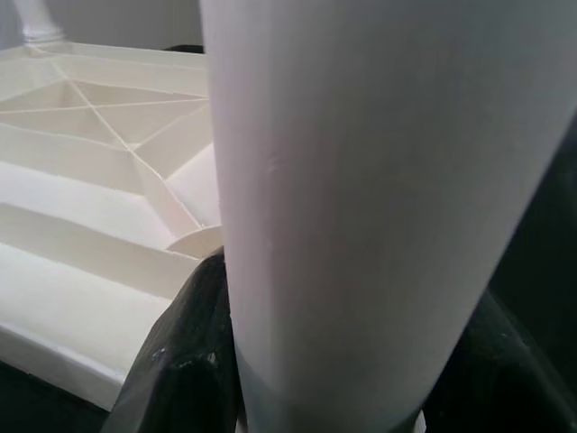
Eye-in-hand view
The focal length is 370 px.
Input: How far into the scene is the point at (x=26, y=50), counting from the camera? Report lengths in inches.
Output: The camera sees the point at (x=26, y=50) at a depth of 15.6 inches.
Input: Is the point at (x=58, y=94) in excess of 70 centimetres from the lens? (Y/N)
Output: N
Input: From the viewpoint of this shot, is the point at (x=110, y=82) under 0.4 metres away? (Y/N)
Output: Y
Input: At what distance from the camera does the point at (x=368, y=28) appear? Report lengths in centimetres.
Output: The point at (x=368, y=28) appears at a camera distance of 4.1 centimetres.
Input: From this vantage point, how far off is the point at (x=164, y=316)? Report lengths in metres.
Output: The point at (x=164, y=316) appears at a camera distance of 0.063 metres.
